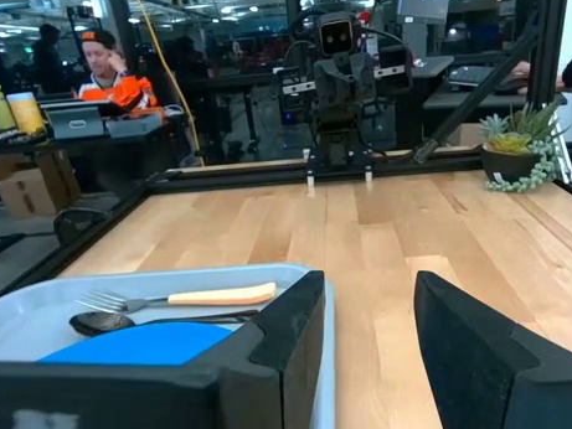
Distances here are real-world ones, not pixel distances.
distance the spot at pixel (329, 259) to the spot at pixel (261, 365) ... 0.43 m
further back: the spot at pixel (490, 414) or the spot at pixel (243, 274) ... the spot at pixel (243, 274)
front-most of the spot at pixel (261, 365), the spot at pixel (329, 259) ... the spot at pixel (261, 365)
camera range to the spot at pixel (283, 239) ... 0.56 m
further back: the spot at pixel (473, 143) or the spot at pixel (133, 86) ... the spot at pixel (133, 86)
